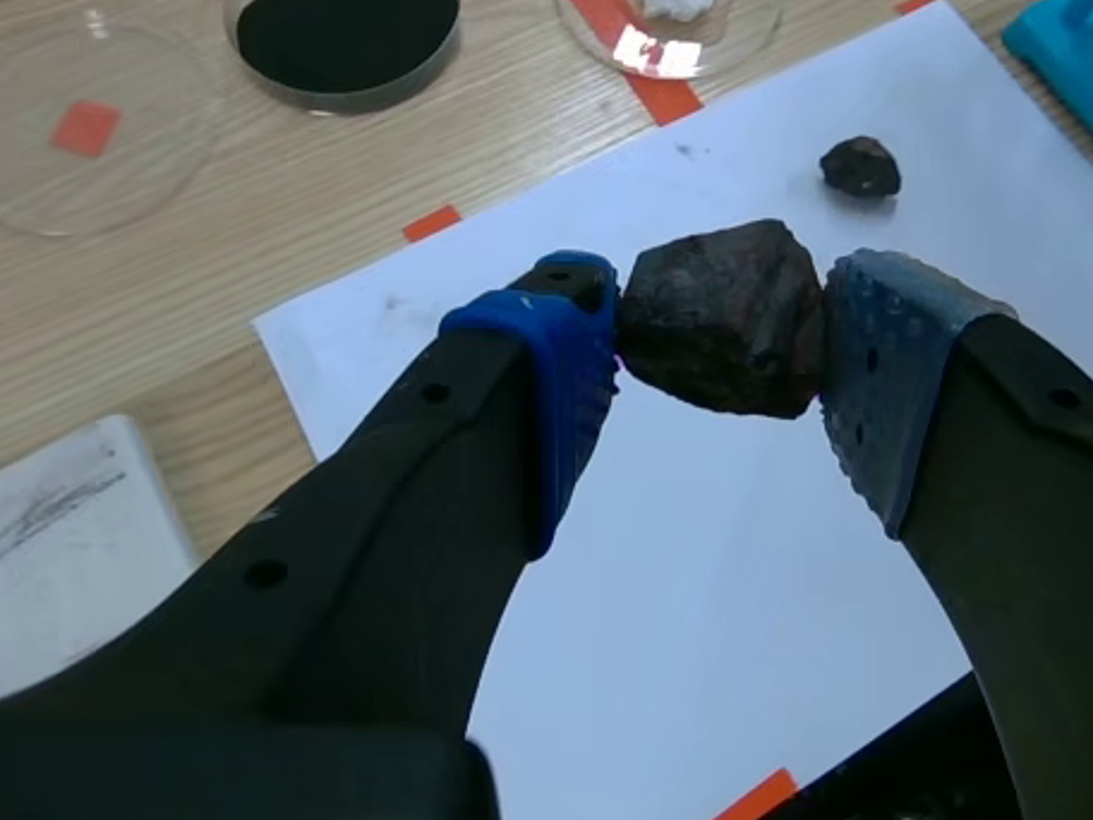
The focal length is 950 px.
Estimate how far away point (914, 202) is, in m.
0.35
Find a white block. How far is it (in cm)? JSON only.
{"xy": [53, 528], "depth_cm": 26.4}
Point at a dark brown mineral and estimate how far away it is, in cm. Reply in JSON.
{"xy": [720, 312], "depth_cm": 13.3}
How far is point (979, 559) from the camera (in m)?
0.11
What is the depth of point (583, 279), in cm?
13.3
